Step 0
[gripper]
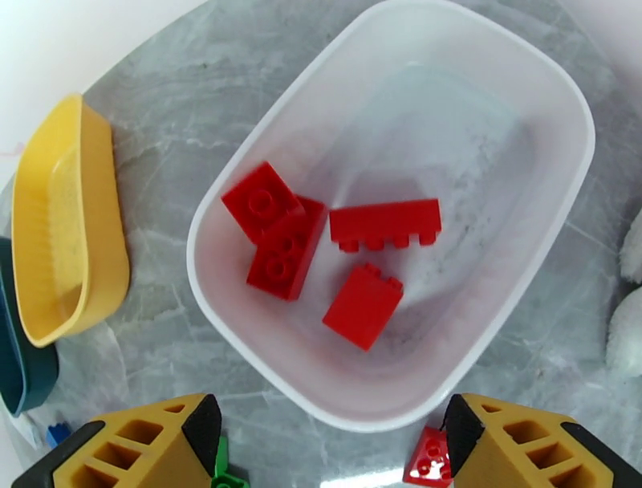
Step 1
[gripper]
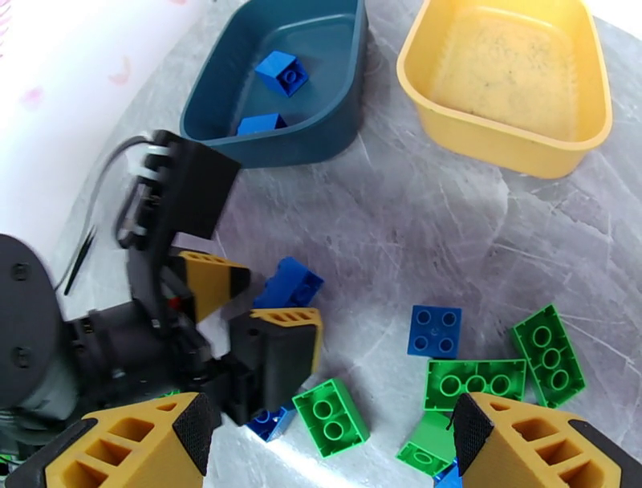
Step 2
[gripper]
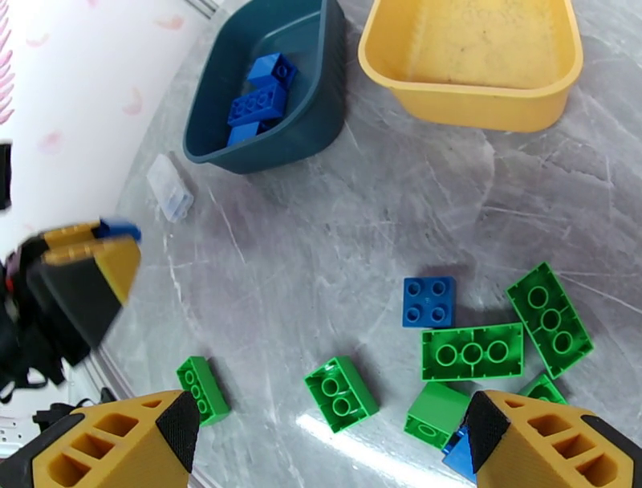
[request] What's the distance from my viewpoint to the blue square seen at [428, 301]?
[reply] 7.9 in
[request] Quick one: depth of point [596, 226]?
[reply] 6.7 in
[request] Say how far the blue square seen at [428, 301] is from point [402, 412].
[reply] 3.2 in
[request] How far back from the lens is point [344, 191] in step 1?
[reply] 10.6 in
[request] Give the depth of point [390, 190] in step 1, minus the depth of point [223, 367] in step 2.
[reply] -1.6 in
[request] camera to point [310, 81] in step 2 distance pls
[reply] 12.7 in
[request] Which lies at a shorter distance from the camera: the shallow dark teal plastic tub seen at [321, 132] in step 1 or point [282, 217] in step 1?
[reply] the shallow dark teal plastic tub seen at [321, 132] in step 1
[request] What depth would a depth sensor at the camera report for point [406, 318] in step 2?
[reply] 8.0 in
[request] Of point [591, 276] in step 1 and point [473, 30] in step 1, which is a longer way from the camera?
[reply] point [473, 30] in step 1
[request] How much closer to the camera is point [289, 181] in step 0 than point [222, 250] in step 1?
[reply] 2.5 in
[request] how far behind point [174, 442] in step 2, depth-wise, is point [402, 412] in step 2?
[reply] 5.5 in
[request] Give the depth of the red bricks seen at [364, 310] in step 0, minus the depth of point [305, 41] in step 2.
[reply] -6.4 in
